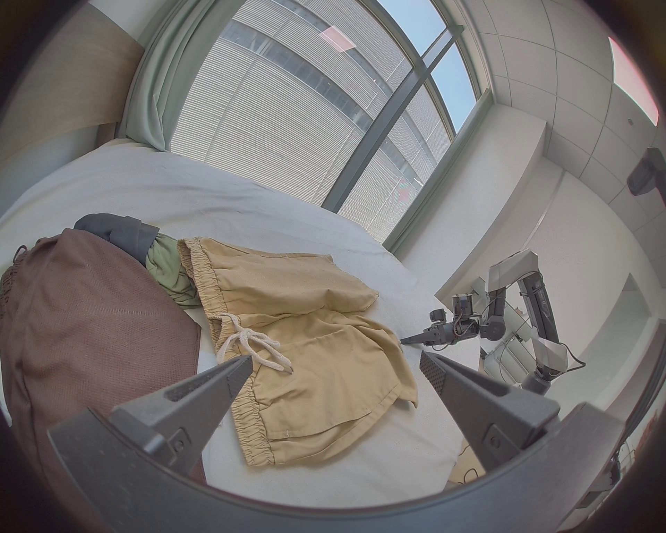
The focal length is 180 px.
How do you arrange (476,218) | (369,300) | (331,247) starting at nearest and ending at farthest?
(369,300) → (331,247) → (476,218)

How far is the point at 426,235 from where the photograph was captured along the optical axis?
6.575 feet

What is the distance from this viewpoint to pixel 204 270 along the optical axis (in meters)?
0.213

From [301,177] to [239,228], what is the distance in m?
1.003

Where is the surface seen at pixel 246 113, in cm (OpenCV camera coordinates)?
(-51.2, -91.4, 79.4)

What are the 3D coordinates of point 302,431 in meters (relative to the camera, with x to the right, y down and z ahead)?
(-0.034, 0.188, 0.158)

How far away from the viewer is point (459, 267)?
1.776 meters

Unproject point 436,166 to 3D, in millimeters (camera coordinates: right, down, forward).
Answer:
(1234, -1196, 1764)

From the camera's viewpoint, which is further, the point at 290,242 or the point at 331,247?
the point at 331,247

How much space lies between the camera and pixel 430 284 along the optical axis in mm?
1955

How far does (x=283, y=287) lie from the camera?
300mm

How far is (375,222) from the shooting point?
1.912 meters

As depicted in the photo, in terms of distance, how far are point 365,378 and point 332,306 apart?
0.513 feet

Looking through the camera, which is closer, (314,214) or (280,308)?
(280,308)

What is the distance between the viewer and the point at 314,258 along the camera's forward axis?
54.5 cm

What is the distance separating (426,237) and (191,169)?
224.1 cm

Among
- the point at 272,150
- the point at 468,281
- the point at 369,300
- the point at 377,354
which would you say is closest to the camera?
the point at 377,354

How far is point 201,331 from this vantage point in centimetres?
19.9

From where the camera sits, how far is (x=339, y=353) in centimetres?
30.6

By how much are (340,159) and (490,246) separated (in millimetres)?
2261

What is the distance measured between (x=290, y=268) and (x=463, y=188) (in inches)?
89.63

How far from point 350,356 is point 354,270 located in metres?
0.385
